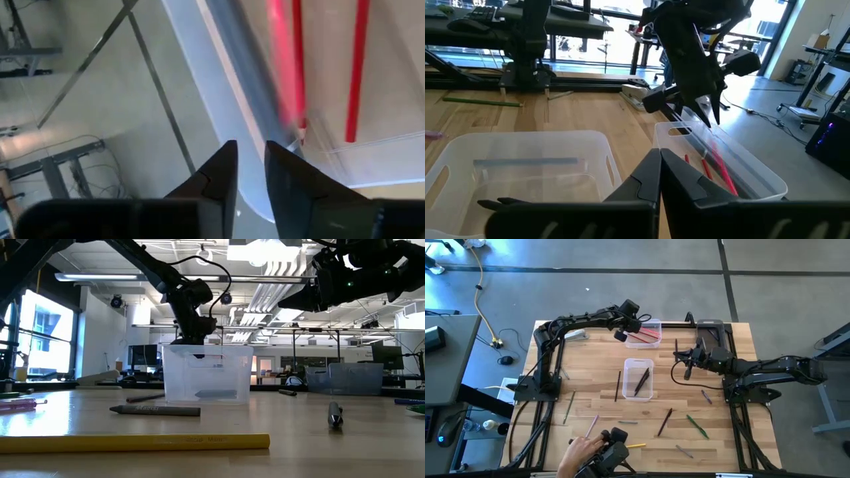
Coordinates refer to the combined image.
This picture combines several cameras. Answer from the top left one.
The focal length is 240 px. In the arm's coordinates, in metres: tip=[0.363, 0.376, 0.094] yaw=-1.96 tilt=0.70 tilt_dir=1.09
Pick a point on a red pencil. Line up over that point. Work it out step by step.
Red pencil: pixel (298, 58)
Going straight down, the gripper lands at: (330, 107)
Offset right in the picture ≈ -0.026 m
Offset up in the picture ≈ 0.037 m
Picture right, in the arm's axes = (cos(yaw), sin(yaw)) = (cos(-1.96), sin(-1.96)) = (-0.379, -0.925)
Picture up, in the arm's axes = (-sin(yaw), cos(yaw)) = (0.925, -0.379)
Move = offset right × picture right + offset up × picture up = -0.026 × (-0.379, -0.925) + 0.037 × (0.925, -0.379) = (0.044, 0.010) m
New position = tip + move = (0.363, 0.376) + (0.044, 0.010) = (0.407, 0.386) m
Length of the move = √(0.044² + 0.010²) = 0.045 m
Lined up to begin with (within 0.02 m)? 0.045 ≥ 0.02, so no
